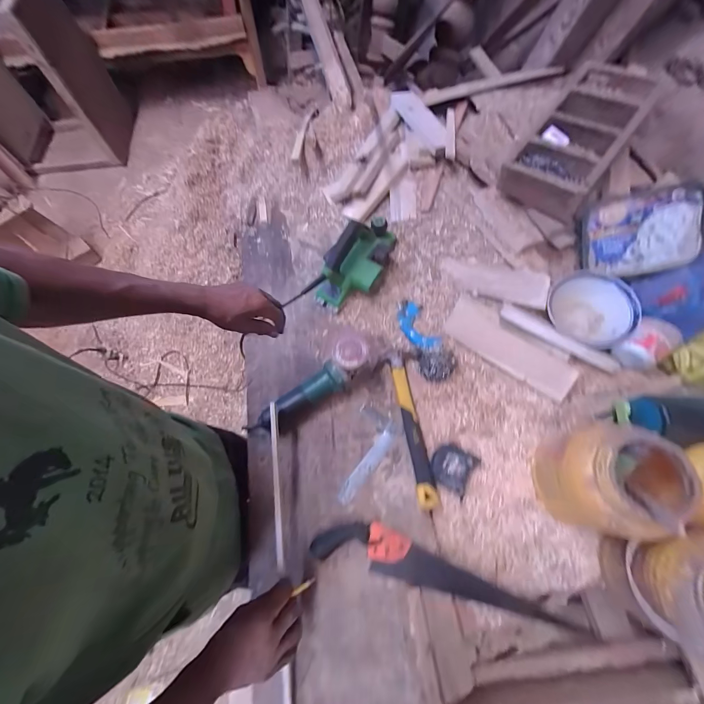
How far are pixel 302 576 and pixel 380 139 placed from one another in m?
1.18

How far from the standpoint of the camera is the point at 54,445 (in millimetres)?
232

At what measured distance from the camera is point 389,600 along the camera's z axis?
559 mm

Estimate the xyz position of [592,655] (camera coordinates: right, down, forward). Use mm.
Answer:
(417, 525, 547)

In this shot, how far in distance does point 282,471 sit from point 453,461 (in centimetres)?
34.6

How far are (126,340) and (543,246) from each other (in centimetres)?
181.6

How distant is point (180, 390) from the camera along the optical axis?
59.23 inches

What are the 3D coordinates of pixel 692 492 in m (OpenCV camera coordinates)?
(0.460, 0.190, 0.428)

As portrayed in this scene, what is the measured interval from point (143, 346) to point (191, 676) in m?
1.51

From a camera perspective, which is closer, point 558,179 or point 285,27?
point 558,179

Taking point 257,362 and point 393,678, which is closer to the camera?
point 393,678

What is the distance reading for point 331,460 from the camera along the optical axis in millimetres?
664

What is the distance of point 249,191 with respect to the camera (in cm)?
101.6

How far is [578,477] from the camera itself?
49.3 cm

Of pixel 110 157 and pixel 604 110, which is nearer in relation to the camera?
pixel 604 110

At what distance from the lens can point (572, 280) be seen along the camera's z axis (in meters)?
0.70

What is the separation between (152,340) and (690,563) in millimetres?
1900

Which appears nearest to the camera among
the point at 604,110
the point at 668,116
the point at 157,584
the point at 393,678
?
the point at 157,584

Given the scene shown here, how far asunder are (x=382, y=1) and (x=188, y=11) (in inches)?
45.13

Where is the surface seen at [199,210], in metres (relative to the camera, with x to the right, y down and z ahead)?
(-0.587, -0.544, 1.214)

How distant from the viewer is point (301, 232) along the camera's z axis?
919 millimetres

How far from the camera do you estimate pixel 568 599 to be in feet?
2.68

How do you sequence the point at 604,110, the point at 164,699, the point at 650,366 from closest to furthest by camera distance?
the point at 164,699 → the point at 650,366 → the point at 604,110
